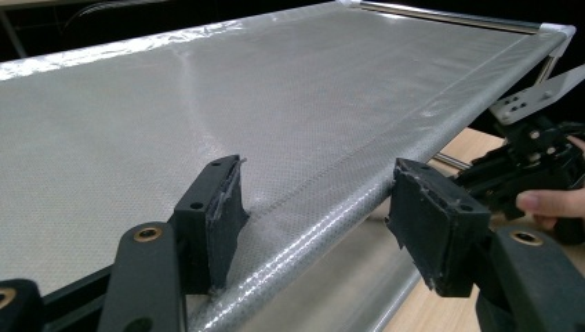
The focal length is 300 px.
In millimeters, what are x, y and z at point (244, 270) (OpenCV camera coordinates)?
(-14, 30, 87)

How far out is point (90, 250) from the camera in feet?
0.423

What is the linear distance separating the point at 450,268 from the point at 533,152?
269mm

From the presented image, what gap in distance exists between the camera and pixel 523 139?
0.897 ft

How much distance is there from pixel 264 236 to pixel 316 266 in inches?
8.47

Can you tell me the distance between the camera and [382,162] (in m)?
0.148

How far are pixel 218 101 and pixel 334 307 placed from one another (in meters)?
0.205

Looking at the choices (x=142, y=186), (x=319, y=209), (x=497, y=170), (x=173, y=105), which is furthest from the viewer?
(x=497, y=170)

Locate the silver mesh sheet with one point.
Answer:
(206, 104)

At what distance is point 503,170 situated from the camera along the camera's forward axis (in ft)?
1.005

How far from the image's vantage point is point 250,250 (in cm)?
9.5

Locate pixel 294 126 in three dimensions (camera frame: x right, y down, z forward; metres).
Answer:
(0.001, -0.028, 0.214)

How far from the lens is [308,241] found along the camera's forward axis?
0.312 ft

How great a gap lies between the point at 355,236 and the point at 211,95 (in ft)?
0.690

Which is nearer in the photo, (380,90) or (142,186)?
(142,186)

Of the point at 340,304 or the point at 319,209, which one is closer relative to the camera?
the point at 319,209

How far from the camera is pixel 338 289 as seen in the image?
11.05 inches

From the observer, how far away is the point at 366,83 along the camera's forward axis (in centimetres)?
26.3
